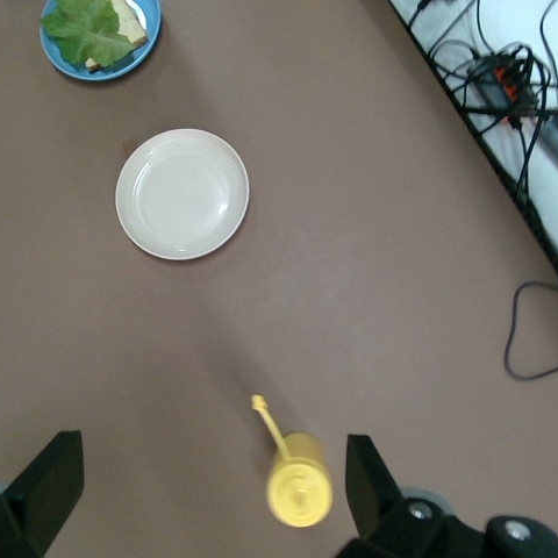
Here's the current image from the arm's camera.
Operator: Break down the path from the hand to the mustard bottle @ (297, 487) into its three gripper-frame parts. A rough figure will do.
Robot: 6 centimeters right, 18 centimeters down and 26 centimeters forward in the gripper frame.
